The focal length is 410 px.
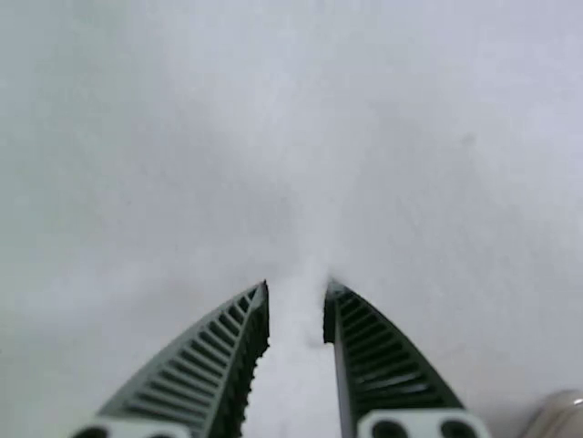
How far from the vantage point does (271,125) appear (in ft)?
0.476

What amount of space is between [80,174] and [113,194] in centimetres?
1.3

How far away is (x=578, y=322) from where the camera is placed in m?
0.151

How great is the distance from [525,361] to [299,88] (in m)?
0.131

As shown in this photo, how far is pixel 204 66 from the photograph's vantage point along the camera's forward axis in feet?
0.472

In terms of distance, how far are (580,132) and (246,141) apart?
0.381 ft

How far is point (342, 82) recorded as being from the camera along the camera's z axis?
144mm

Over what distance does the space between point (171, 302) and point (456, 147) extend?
0.375ft

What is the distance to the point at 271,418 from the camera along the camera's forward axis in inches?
6.04

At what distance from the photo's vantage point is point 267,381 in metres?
0.153

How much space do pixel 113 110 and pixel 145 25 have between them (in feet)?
0.101

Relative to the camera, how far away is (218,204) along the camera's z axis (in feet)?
0.477

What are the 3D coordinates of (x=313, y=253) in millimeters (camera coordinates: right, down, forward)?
(12, 14, 148)

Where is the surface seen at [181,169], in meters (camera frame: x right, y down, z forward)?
(-0.035, -0.015, 0.144)

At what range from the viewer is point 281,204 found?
14.7 centimetres

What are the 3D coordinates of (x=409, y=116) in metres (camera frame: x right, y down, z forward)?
(0.044, -0.034, 0.145)

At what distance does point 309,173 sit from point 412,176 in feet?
0.119

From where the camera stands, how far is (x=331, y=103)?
14.5cm
